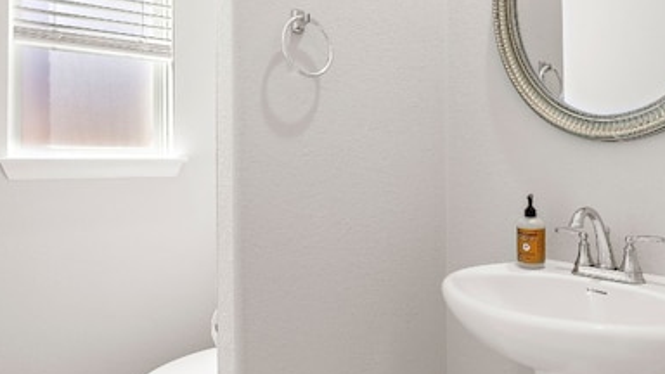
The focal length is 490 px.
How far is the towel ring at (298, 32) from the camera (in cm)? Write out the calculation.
Edge pixels: (307, 11), (307, 78)
Actual span ≈ 16.5 cm
Span in the image = 78 − 11 = 67 px
Depth = focal length × actual span / span in the image = 490 × 16.5 / 67 = 120.7 cm
